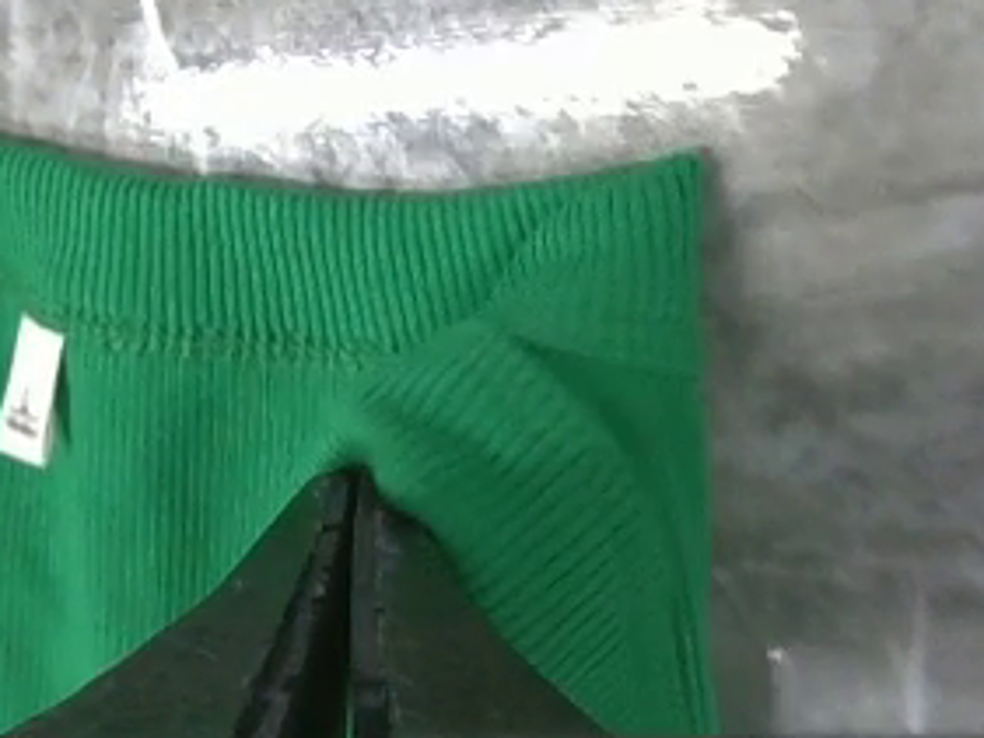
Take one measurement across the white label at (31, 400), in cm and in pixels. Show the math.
True span ≈ 1.9 cm
Endpoints: (19, 464), (46, 326)
Apparent span = √((46 - 19)² + (464 - 326)²) = 141 px
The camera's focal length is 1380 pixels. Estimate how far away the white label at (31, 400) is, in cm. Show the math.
Depth = focal length × true span / apparent span = 1380 × 1.9 / 141 = 18.6 cm
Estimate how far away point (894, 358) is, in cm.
14.3
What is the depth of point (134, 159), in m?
0.176
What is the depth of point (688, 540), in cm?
14.6
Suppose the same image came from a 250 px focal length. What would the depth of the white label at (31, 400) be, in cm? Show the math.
Depth = focal length × true span / apparent span = 250 × 1.9 / 141 = 3.4 cm
